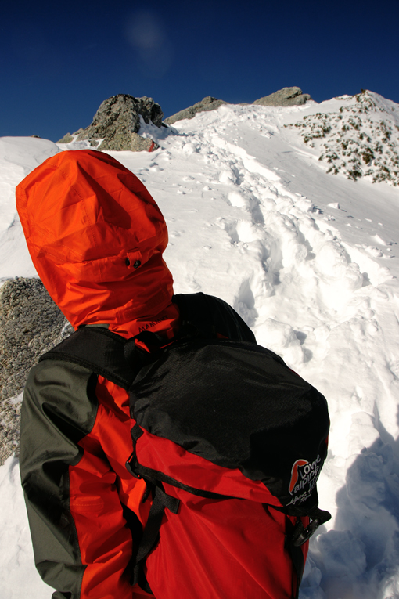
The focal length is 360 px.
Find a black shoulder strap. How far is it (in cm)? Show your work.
Position in the image: (96, 354)
Endpoints: (62, 341), (136, 371)
Span in the image = sqrt((136 - 62)^2 + (371 - 341)^2) = 80 px
Physical span: about 12.7 cm
Distance = focal length * physical span / span in the image = 360 * 12.7 / 80 = 57.1 cm
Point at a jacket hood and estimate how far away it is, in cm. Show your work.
Position in the image: (95, 239)
Endpoints: (50, 157), (139, 317)
Span in the image = sqrt((139 - 50)^2 + (317 - 157)^2) = 183 px
Physical span: about 30.1 cm
Distance = focal length * physical span / span in the image = 360 * 30.1 / 183 = 59.2 cm
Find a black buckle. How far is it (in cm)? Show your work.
Position in the image: (310, 528)
Endpoints: (292, 543), (327, 511)
Span in the image = sqrt((327 - 292)^2 + (543 - 511)^2) = 47 px
Physical span: about 6.7 cm
Distance = focal length * physical span / span in the image = 360 * 6.7 / 47 = 51.3 cm
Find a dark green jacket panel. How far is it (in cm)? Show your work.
Position in the image: (51, 463)
Endpoints: (53, 595), (55, 362)
Span in the image = sqrt((55 - 53)^2 + (595 - 362)^2) = 233 px
Physical span: about 36.6 cm
Distance = focal length * physical span / span in the image = 360 * 36.6 / 233 = 56.5 cm
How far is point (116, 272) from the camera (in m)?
0.58
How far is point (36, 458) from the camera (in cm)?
57.5
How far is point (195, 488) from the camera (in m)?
0.48
